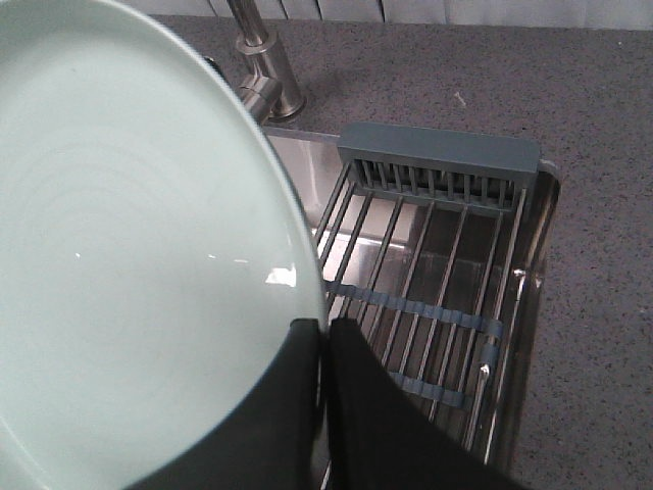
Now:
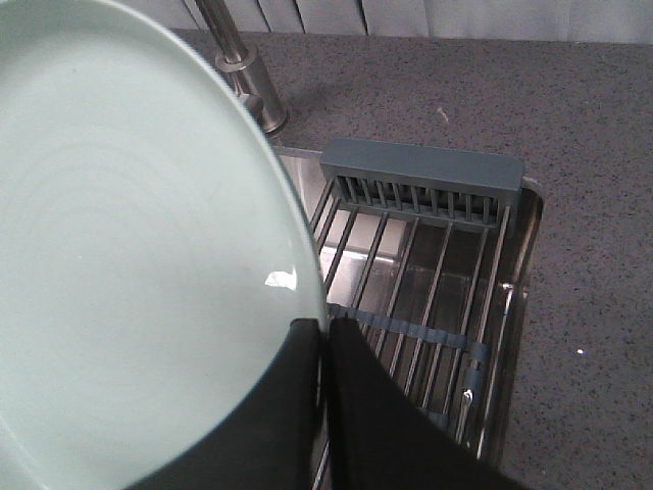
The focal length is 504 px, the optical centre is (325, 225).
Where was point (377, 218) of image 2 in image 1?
[391, 203]
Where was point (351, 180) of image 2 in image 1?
[367, 163]
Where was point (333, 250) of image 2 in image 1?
[346, 237]
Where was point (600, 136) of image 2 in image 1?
[617, 120]
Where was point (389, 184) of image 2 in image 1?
[405, 167]
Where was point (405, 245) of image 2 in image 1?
[420, 230]
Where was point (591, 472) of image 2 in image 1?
[607, 443]
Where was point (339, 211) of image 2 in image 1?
[354, 196]
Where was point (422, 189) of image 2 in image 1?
[438, 172]
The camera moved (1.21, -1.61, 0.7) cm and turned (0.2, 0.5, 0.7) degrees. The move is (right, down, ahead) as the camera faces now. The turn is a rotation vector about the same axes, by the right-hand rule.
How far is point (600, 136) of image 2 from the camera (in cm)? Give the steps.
Match in image 1: (617, 120)
Lens distortion: small
Corrected for the turn = (617, 120) rotated by (-0.2, -0.5, -0.7) degrees = (610, 119)
Disparity in y = 119 - 136 = -17 px
Pixels from centre = 119 - 225 = -106 px
Depth = (focal length * move down - pixels from centre * move ahead) / disparity = (504 * (-1.61) - (-106) * 0.7) / (-17) = (-811.44 - (-74.2)) / (-17) = -737.24 / (-17) = 43.4 cm
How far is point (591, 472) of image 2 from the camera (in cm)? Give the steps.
Match in image 1: (607, 443)
Lens distortion: small
Corrected for the turn = (607, 443) rotated by (-0.2, -0.5, -0.7) degrees = (604, 441)
Disparity in y = 441 - 472 = -31 px
Pixels from centre = 441 - 225 = 216 px
Depth = (focal length * move down - pixels from centre * move ahead) / disparity = (504 * (-1.61) - 216 * 0.7) / (-31) = (-811.44 - 151.2) / (-31) = -962.64 / (-31) = 31.1 cm
